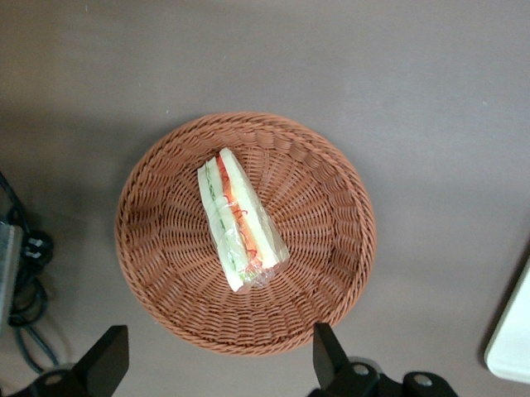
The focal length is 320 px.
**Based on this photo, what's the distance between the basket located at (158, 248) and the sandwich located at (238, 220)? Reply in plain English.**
distance from the basket to the sandwich is roughly 15.0 cm

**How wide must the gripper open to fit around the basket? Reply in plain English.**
The width of the basket is 29.0 cm.

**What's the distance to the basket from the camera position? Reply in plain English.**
The distance from the camera to the basket is 40.7 cm.

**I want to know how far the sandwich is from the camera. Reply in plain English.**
The sandwich has a depth from the camera of 31.5 cm.

